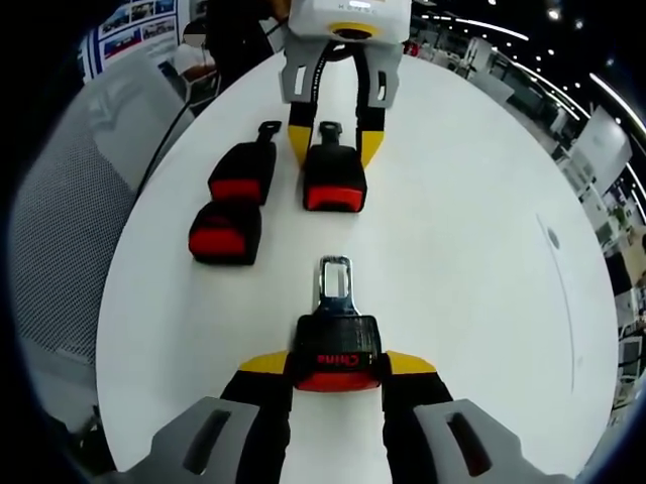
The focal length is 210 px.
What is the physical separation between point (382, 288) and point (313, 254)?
59mm

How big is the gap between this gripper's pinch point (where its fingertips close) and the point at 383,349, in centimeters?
3.7

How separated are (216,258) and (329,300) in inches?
3.54

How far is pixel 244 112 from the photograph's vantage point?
273 millimetres

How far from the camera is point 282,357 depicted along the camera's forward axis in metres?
0.094

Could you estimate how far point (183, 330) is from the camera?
0.416 ft

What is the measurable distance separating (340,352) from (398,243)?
0.109 m

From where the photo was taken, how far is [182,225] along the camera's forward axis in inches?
6.62

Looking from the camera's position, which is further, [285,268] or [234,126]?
[234,126]

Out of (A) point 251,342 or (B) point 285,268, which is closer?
(A) point 251,342

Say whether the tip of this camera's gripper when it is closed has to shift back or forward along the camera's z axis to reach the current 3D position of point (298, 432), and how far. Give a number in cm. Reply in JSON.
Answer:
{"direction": "back", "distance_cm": 2.1}

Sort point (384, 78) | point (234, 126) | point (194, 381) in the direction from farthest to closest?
point (234, 126), point (384, 78), point (194, 381)

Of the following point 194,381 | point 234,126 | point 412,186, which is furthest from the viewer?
point 234,126

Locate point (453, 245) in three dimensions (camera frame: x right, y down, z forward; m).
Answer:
(0.122, -0.004, 0.185)

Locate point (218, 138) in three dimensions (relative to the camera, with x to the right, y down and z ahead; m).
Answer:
(-0.151, -0.151, 0.234)

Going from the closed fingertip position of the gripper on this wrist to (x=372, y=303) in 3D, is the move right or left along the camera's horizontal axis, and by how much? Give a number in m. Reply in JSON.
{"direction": "right", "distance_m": 0.028}

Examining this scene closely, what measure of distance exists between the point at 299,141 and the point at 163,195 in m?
0.166

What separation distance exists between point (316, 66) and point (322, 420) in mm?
268

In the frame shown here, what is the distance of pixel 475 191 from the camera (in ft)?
0.763

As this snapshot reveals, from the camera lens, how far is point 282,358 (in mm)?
94

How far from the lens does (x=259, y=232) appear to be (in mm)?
162

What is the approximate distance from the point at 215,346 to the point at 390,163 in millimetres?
252

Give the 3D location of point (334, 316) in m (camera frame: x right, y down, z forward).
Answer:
(0.003, 0.040, 0.126)

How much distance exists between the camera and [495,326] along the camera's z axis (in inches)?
5.85

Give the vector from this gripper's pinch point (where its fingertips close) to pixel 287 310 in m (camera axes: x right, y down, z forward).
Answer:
(-0.034, -0.019, 0.020)

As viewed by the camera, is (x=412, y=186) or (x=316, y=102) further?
(x=412, y=186)

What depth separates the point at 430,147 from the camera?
26.5 cm
